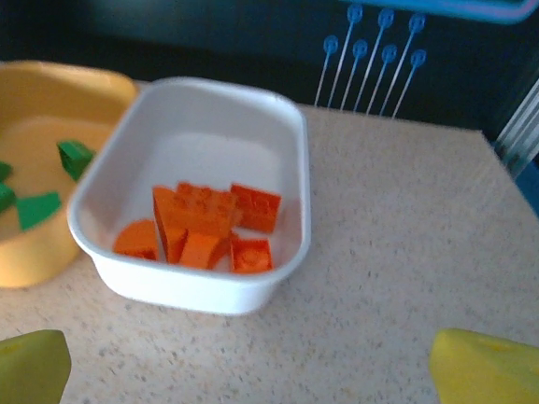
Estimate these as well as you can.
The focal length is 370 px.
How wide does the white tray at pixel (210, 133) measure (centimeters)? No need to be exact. Looks like 16 centimeters.
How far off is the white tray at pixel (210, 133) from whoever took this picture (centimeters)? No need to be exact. It's 41 centimeters away.
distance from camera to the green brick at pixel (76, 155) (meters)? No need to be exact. Approximately 0.33 meters.
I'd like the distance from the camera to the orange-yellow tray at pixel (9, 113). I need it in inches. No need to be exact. The depth is 15 inches.
